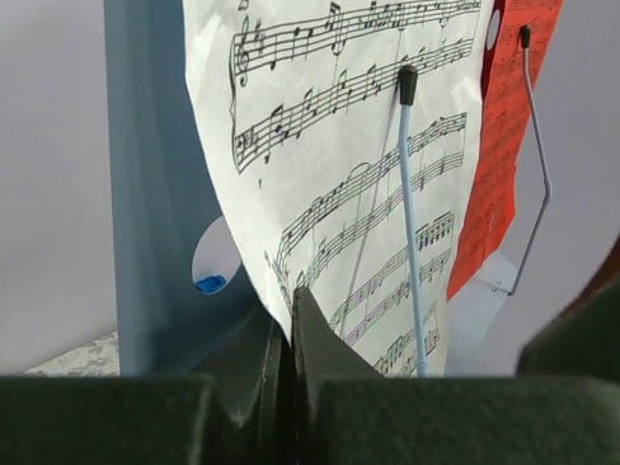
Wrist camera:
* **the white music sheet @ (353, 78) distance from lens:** 153 millimetres.
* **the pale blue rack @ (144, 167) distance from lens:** 110 millimetres.
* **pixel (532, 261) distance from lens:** 864 millimetres.
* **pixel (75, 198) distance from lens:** 669 millimetres.
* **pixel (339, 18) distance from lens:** 137 millimetres.
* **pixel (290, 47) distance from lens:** 122 millimetres.
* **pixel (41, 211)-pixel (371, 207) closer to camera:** Pixel (371, 207).
